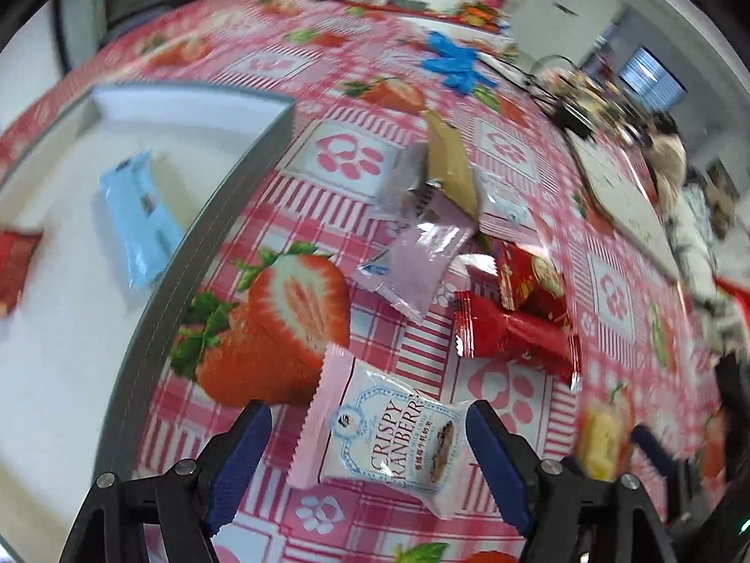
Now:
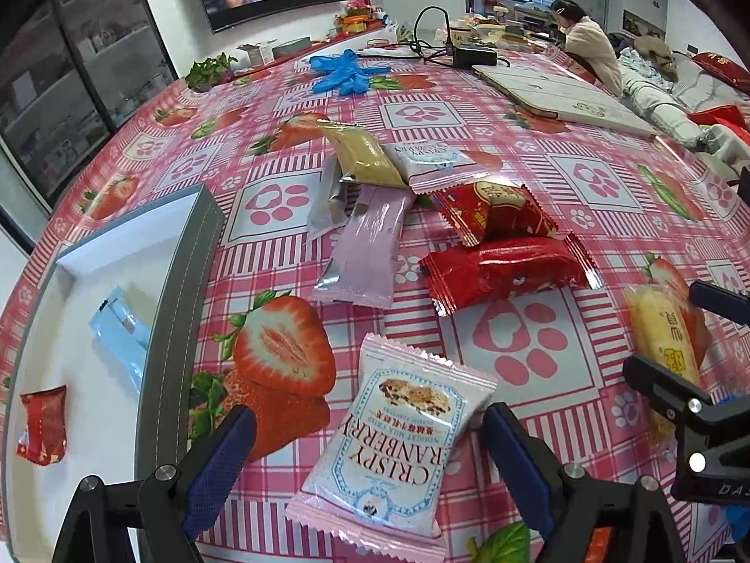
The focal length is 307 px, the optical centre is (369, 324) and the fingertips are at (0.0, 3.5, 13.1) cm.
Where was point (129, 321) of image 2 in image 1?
[149, 199]
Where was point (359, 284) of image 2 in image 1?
[401, 288]
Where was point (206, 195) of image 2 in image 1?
[289, 115]
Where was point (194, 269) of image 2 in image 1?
[246, 184]
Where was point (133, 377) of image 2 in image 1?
[131, 262]
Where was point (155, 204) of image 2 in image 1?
[223, 87]
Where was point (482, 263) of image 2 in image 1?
[508, 328]
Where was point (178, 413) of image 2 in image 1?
[172, 328]
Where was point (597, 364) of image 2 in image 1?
[543, 448]
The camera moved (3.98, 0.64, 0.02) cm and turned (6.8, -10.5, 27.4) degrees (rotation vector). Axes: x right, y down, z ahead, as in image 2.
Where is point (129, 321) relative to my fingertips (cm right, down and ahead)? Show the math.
Match in image 1: (149, 199)
Lens distortion: too large to triangulate
Depth by eye ~ 13.9 cm
Right of the camera ~ -14.0 cm
Down from the camera ~ -0.2 cm
From the fingertips = (right, down, depth) - fingertips = (-14.0, -0.2, 13.9) - (0.0, 3.5, 13.1) = (-14.0, -3.7, 0.8) cm
Would the fingertips close on that exact spot? no
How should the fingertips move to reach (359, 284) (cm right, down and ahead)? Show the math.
Match in image 1: (401, 288)
Lens distortion: small
Without the rotation = (401, 288) rotated by (-6.8, 10.5, -27.4) degrees = (445, 298)
Disparity in x = 445 - 359 = 86 px
Pixels from centre = 445 - 369 = 76 px
Depth = (focal length * move right - pixels from centre * move ahead) / disparity = (307 * 3.98 - 76 * 0.02) / 86 = (1221.86 - 1.52) / 86 = 1220.34 / 86 = 14.2 cm
Right of the camera = (x - centre x) * depth / focal length = (359 - 369) * 14.2 / 307 = -0.5 cm
Down from the camera = (y - centre y) * depth / focal length = (284 - 324) * 14.2 / 307 = -1.9 cm
From the fingertips = (right, down, depth) - fingertips = (-0.5, -1.9, 14.2) - (0.0, 3.5, 13.1) = (-0.5, -5.4, 1.1) cm
Would the fingertips close on that exact spot? no
